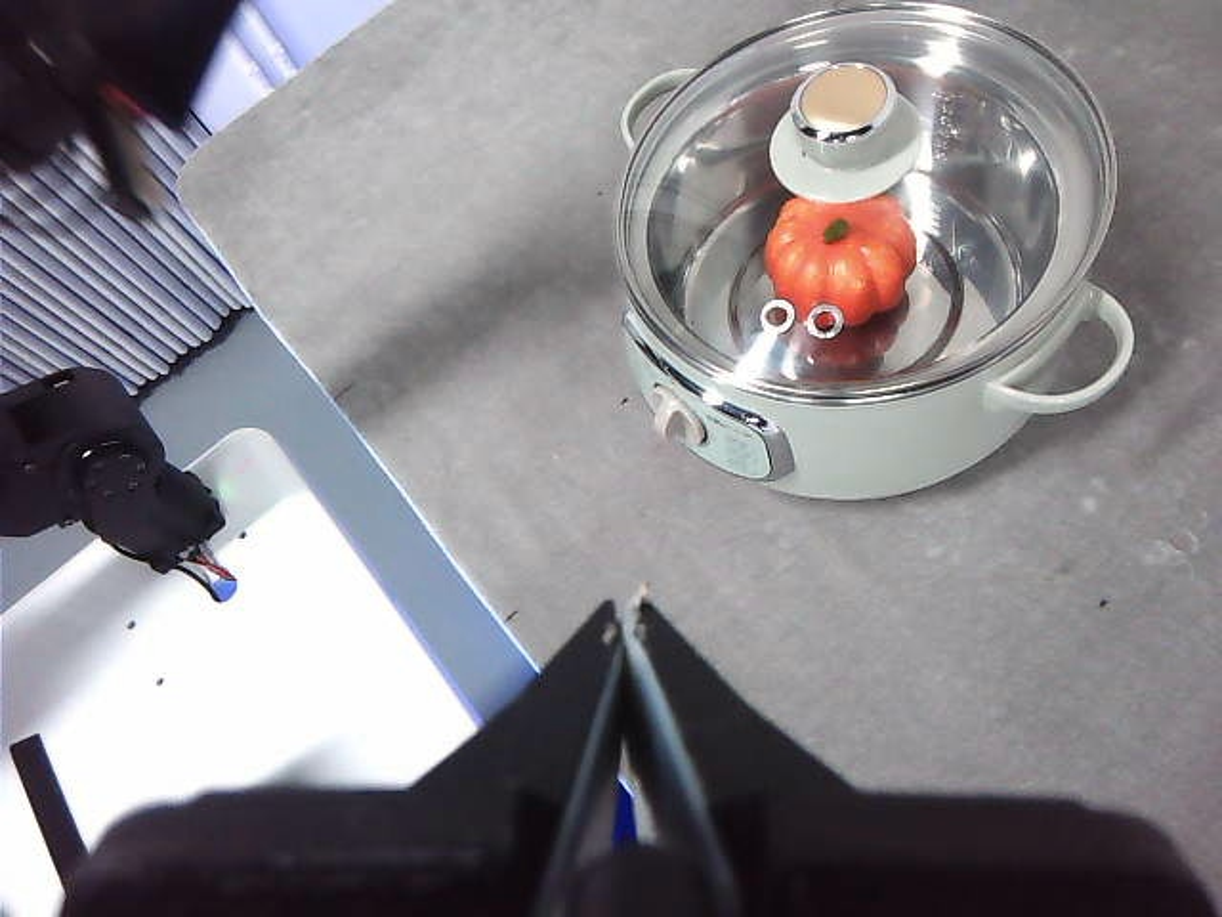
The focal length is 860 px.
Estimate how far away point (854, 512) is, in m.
0.503
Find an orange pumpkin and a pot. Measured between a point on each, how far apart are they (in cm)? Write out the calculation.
Orange pumpkin: at (842, 258), depth ≈ 45.4 cm
Pot: at (898, 411), depth ≈ 39.3 cm
Difference in the image plane ≈ 8.4 cm
Depth difference = 45.4 - 39.3 = 6.1 cm
Total distance = √(difference in the image plane² + depth difference²) = √(8.4² + 6.1²) = 10.4 cm
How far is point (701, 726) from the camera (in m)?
0.090
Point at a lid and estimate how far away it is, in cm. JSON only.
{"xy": [869, 180], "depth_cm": 39.6}
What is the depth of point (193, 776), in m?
0.521
